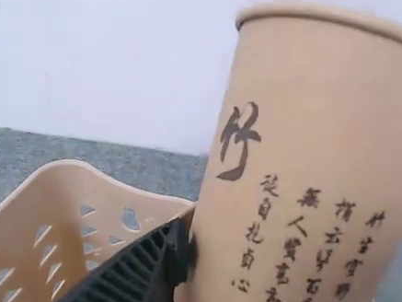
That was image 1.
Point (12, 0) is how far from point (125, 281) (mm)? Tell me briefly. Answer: Roughly 340 mm in a straight line.
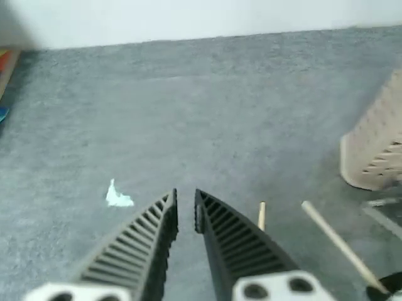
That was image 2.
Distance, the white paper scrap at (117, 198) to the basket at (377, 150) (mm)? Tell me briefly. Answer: roughly 289 mm
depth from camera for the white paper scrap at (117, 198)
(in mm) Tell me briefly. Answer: Depth: 351 mm.
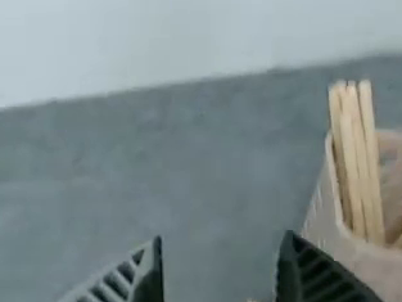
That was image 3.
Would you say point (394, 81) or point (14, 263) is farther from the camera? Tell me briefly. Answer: Point (394, 81), I'd say.
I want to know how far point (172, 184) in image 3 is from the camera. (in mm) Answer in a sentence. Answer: The camera is 464 mm from point (172, 184) in image 3.
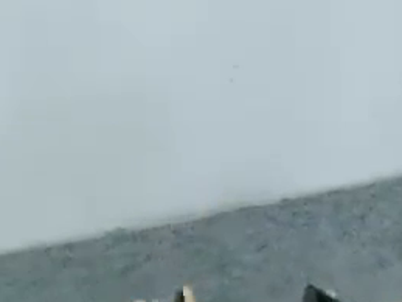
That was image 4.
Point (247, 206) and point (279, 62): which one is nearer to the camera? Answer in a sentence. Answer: That would be point (279, 62).
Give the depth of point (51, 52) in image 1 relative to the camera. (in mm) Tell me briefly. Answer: About 390 mm from the camera.
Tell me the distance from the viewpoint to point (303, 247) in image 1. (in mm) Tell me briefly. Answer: Roughly 96 mm from the viewpoint.
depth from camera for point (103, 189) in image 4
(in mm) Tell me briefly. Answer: Maybe 492 mm.
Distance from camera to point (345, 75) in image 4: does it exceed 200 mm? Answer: yes
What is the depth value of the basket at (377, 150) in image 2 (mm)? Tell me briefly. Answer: 274 mm.
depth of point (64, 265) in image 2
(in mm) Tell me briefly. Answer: About 317 mm from the camera.
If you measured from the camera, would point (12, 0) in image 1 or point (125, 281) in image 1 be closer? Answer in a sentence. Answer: Point (125, 281) in image 1 is closer.
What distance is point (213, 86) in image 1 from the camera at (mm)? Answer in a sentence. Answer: I'd estimate 396 mm.
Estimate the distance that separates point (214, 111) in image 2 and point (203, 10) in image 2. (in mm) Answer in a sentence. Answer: That's roughly 166 mm.
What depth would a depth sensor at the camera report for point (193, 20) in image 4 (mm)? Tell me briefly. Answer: Estimated at 429 mm.
